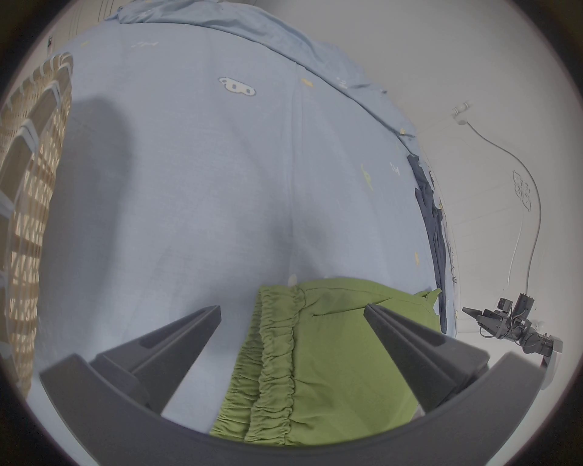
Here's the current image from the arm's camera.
Q1. Which lies at a shorter distance from the camera: pixel column 185, row 225 or pixel column 219, row 140?
A1. pixel column 185, row 225

Q2. Say the depth of pixel column 380, row 197. (in cm)
A2. 25.5

Q3. So how far away from us is pixel column 199, row 341 in this picture in cm?
A3. 6.4

Q4. Relative to the camera, is pixel column 155, row 271 nearer than pixel column 345, row 161? Write 1 for yes and 0 for no.
A4. 1

